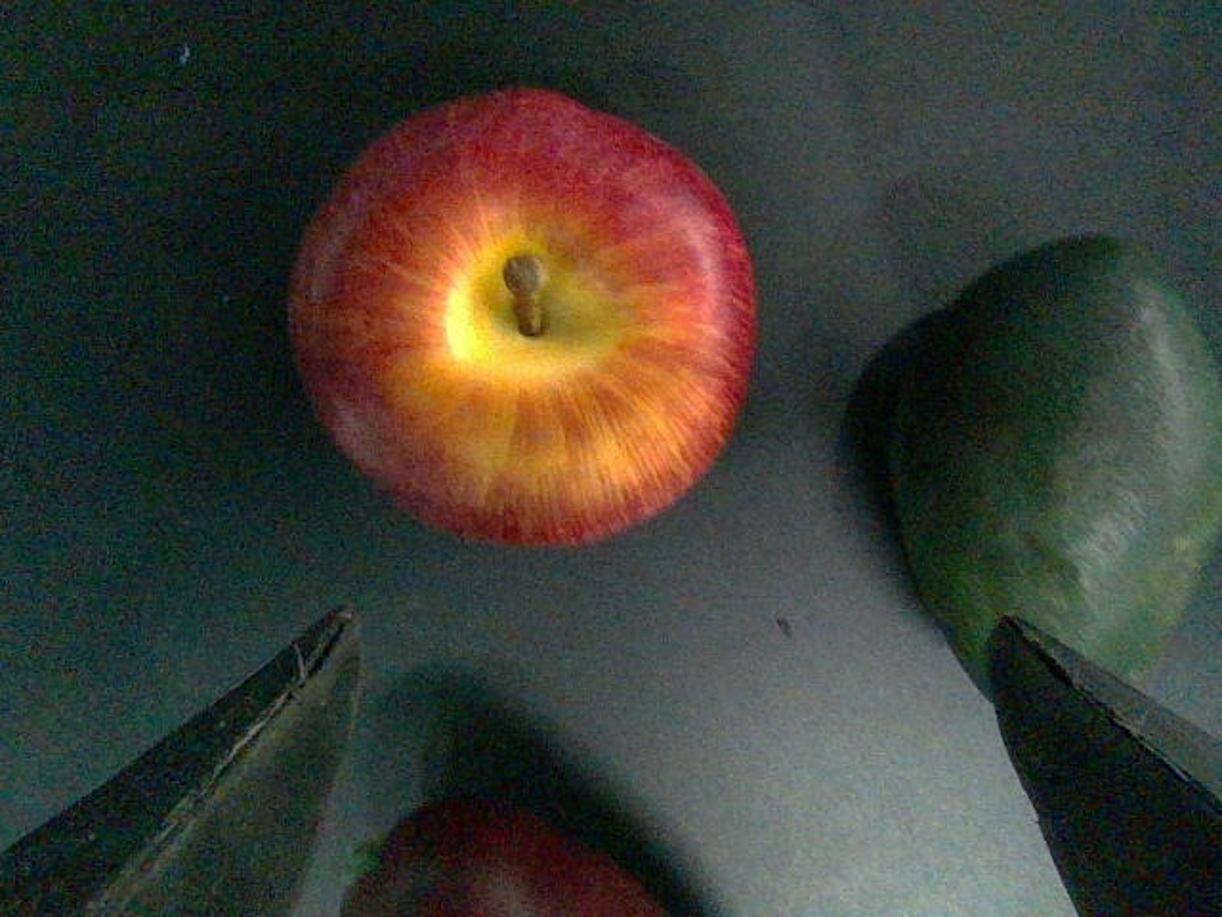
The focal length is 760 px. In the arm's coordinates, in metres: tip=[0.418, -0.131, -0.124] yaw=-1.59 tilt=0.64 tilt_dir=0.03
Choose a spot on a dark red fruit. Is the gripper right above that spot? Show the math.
Dark red fruit: pixel (487, 862)
Spot straight below the gripper: (654, 603)
Error right in the picture: about -0.033 m
Error up in the picture: about -0.051 m
Picture right, in the arm's axes = (cos(yaw), sin(yaw)) = (cos(-1.59), sin(-1.59)) = (-0.019, -1.000)
Picture up, in the arm's axes = (-sin(yaw), cos(yaw)) = (1.000, -0.019)
Move = error right * picture right + error up * picture up = -0.033 * (-0.019, -1.000) + (-0.051) * (1.000, -0.019) = (-0.050, 0.034) m
Target = tip + move = (0.418, -0.131) + (-0.050, 0.034) = (0.368, -0.097) m
Length of the move = sqrt((-0.050)^2 + 0.034^2) = 0.060 m
Lined up (within 0.02 m)? 0.060 >= 0.02, so no
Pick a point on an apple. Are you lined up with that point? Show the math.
Apple: pixel (520, 316)
Spot straight below the gripper: (654, 603)
Error right in the picture: about -0.024 m
Error up in the picture: about 0.049 m
Picture right, in the arm's axes = (cos(yaw), sin(yaw)) = (cos(-1.59), sin(-1.59)) = (-0.019, -1.000)
Picture up, in the arm's axes = (-sin(yaw), cos(yaw)) = (1.000, -0.019)
Move = error right * picture right + error up * picture up = -0.024 * (-0.019, -1.000) + 0.049 * (1.000, -0.019) = (0.049, 0.023) m
Target = tip + move = (0.418, -0.131) + (0.049, 0.023) = (0.467, -0.108) m
Length of the move = sqrt(0.049^2 + 0.023^2) = 0.054 m
Lined up (within 0.02 m)? 0.054 >= 0.02, so no
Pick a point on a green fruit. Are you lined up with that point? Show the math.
Green fruit: pixel (1060, 449)
Spot straight below the gripper: (654, 603)
Error right in the picture: about 0.067 m
Error up in the picture: about 0.030 m
Picture right, in the arm's axes = (cos(yaw), sin(yaw)) = (cos(-1.59), sin(-1.59)) = (-0.019, -1.000)
Picture up, in the arm's axes = (-sin(yaw), cos(yaw)) = (1.000, -0.019)
Move = error right * picture right + error up * picture up = 0.067 * (-0.019, -1.000) + 0.030 * (1.000, -0.019) = (0.029, -0.068) m
Target = tip + move = (0.418, -0.131) + (0.029, -0.068) = (0.447, -0.199) m
Length of the move = sqrt(0.029^2 + (-0.068)^2) = 0.074 m
Lined up (within 0.02 m)? 0.074 >= 0.02, so no
